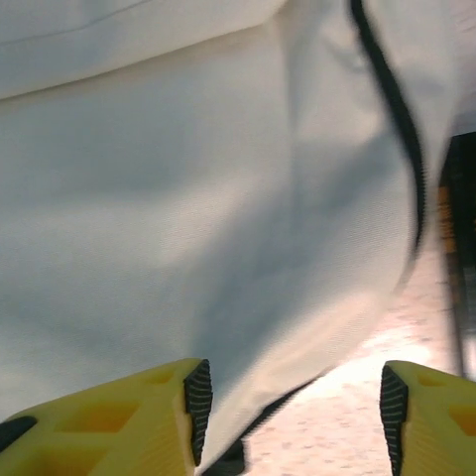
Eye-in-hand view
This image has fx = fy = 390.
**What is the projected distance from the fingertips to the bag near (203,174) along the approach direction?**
About 8.8 cm, forward only.

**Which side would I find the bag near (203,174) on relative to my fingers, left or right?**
The bag near (203,174)? left.

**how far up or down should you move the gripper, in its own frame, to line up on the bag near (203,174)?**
It's 2.3 cm up in the gripper's frame.

